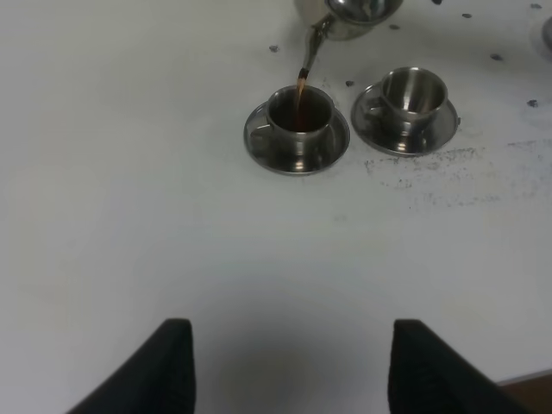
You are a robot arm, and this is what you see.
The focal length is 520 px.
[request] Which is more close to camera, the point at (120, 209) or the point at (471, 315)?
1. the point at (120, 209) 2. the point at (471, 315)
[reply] 2
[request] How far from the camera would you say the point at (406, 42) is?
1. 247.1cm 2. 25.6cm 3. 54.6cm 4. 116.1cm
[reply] 3
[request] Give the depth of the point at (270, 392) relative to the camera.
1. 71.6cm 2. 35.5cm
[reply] 2
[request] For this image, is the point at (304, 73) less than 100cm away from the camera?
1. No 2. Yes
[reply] 2
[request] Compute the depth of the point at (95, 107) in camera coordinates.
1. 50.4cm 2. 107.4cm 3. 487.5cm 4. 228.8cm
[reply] 1
